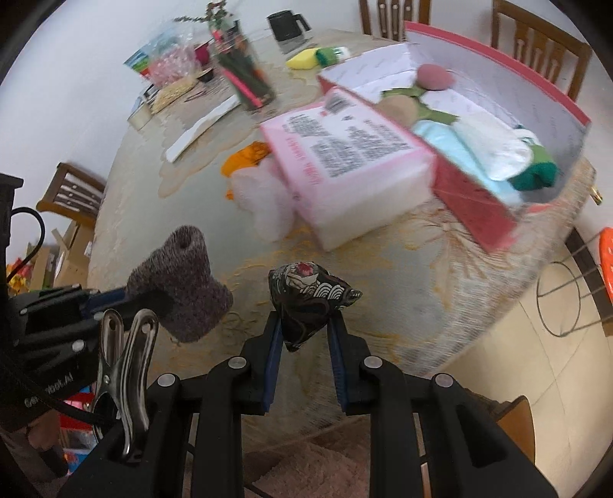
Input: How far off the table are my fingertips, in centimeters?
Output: The drop is 4 centimetres.
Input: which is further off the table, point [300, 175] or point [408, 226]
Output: Point [300, 175] is higher.
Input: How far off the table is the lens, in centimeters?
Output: It's 17 centimetres up.
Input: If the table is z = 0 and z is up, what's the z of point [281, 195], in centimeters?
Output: Its height is 5 centimetres.
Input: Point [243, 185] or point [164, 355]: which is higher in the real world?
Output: It's point [243, 185].
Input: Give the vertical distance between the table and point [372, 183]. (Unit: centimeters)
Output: Its height is 5 centimetres.
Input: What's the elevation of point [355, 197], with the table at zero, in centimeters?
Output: Its height is 5 centimetres.
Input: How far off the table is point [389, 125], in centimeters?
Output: It's 5 centimetres up.
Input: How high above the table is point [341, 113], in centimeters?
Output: Its height is 5 centimetres.
